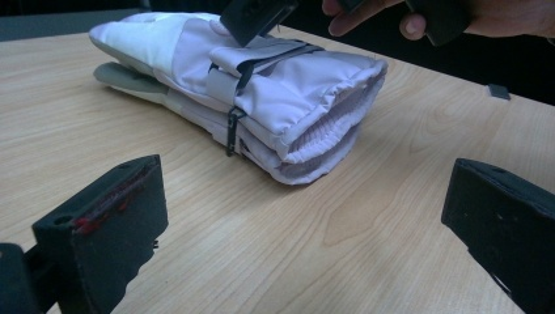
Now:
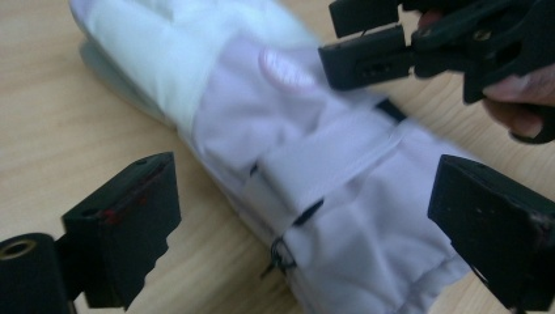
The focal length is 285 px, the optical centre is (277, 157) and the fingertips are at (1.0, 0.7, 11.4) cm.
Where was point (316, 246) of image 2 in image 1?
[255, 96]
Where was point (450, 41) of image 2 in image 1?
out of view
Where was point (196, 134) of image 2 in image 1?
[175, 69]
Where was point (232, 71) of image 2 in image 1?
[193, 32]
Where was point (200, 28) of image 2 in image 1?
[171, 20]
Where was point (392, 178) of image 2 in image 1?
[302, 59]
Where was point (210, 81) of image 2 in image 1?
[180, 38]
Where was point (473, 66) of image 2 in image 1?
out of view
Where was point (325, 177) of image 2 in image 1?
[253, 52]
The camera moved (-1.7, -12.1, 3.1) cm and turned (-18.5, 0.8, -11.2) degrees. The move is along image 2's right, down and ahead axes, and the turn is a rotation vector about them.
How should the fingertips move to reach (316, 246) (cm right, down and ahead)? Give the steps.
Match in image 1: (255, 96)
Lens distortion: small
Corrected for the turn = (255, 96) rotated by (18.5, -0.8, 11.2) degrees = (272, -15)
Shift in y = -15 − 246 = -261 px
Pixels from centre = -15 − 157 = -172 px
Depth = (focal length × move down − pixels from centre × move ahead) / shift = (285 × (-12.1) − (-172) × 3.1) / (-261) = (-3448.5 − (-533.2)) / (-261) = -2915.3 / (-261) = 11.2 cm
Right of the camera = (x − centre x) × depth / focal length = (316 − 277) × 11.2 / 285 = 1.5 cm
Down from the camera = (y − centre y) × depth / focal length = (246 − 157) × 11.2 / 285 = 3.5 cm
Offset = (right, down, depth) − fingertips = (1.5, 3.5, 11.2) − (1.0, 0.7, 11.4) = (0.5, 2.8, -0.2) cm
Between the fingers? no
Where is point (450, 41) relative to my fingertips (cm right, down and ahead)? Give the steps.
Match in image 1: out of view, so can't triangulate
Depth ≈ 11.6 cm
Right of the camera = (x − centre x) × depth / focal length = (450 − 277) × 11.6 / 285 = 7.0 cm
Down from the camera = (y − centre y) × depth / focal length = (41 − 157) × 11.6 / 285 = -4.7 cm
Offset = (right, down, depth) − fingertips = (7.0, -4.7, 11.6) − (1.0, 0.7, 11.4) = (6.0, -5.4, 0.2) cm
Between the fingers? no
